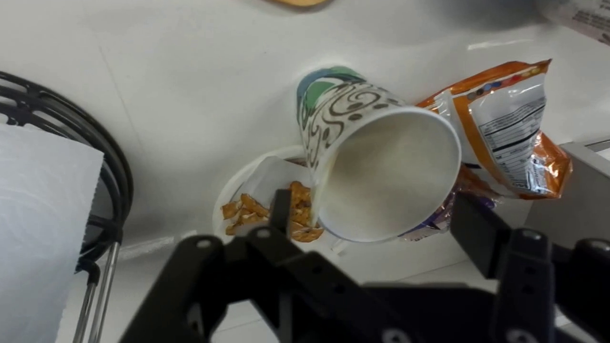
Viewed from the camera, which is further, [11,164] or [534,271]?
[11,164]

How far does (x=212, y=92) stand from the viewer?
25.2cm

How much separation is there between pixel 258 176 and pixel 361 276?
0.693ft

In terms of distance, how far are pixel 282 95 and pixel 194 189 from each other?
0.358 ft

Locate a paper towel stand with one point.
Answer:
[107, 162]

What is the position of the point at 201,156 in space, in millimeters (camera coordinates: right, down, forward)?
(-84, -14, 278)

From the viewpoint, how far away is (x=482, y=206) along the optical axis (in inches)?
5.72

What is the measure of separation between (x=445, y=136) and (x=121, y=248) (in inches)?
11.10

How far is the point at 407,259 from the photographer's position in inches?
16.87

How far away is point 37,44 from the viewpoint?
0.209 metres

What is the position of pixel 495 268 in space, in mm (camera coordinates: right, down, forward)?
(70, 36, 130)

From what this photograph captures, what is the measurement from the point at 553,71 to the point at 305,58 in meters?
0.239

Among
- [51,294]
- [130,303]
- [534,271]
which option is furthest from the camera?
[130,303]

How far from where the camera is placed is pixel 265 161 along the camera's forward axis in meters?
0.282

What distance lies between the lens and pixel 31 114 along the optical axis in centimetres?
20.7

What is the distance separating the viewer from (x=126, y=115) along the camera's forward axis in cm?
24.6

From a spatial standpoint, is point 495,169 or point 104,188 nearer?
point 104,188

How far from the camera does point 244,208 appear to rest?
0.298 m

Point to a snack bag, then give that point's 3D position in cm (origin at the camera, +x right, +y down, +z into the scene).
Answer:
(514, 133), at (15.5, -3.0, 26.2)
